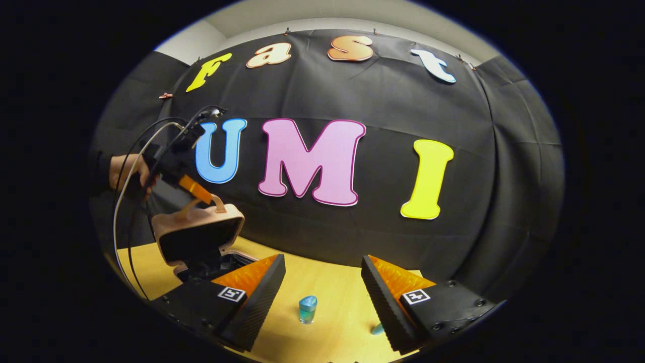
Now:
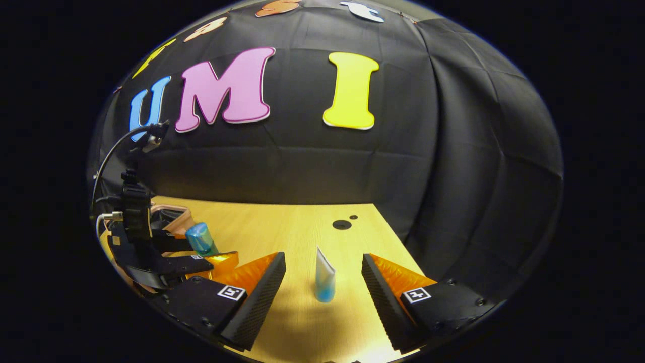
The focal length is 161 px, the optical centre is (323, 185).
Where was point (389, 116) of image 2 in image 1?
[451, 204]
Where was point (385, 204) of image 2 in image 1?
[428, 271]
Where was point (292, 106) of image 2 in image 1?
[378, 196]
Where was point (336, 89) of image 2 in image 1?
[416, 183]
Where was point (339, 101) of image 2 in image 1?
[417, 195]
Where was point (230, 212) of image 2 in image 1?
[301, 268]
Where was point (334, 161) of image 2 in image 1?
[401, 242]
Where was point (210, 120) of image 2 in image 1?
[299, 194]
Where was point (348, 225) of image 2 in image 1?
hidden
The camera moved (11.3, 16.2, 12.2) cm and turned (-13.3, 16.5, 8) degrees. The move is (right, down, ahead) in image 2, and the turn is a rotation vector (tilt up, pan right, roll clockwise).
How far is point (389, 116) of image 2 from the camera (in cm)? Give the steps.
In image 1: (451, 204)
Lens distortion: too large to triangulate
Estimated depth ≈ 45.0 cm
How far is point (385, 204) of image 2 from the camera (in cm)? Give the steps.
In image 1: (428, 271)
Lens distortion: too large to triangulate
Estimated depth ≈ 61.0 cm
